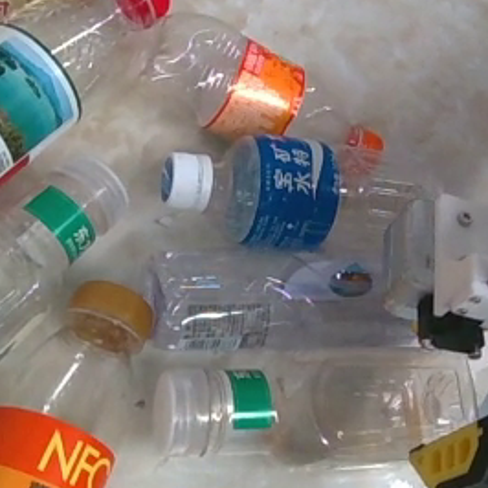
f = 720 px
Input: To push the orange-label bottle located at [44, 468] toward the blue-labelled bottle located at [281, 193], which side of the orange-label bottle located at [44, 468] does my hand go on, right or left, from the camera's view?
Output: Left.
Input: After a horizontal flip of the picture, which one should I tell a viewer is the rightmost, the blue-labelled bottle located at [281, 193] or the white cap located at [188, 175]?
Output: The white cap.
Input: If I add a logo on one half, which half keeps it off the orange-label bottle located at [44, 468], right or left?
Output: Right.
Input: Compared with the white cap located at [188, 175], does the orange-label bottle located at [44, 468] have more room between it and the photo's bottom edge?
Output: No.
